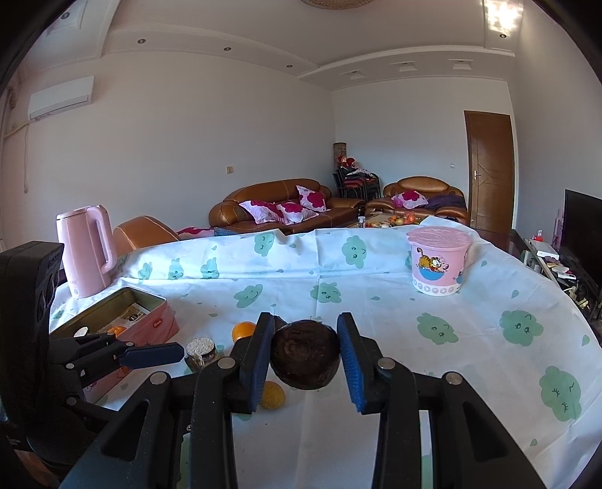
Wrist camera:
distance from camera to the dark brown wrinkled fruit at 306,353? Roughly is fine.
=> roughly 0.1 metres
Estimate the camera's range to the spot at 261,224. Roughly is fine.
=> roughly 2.2 metres
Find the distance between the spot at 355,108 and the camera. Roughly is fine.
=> roughly 3.7 metres
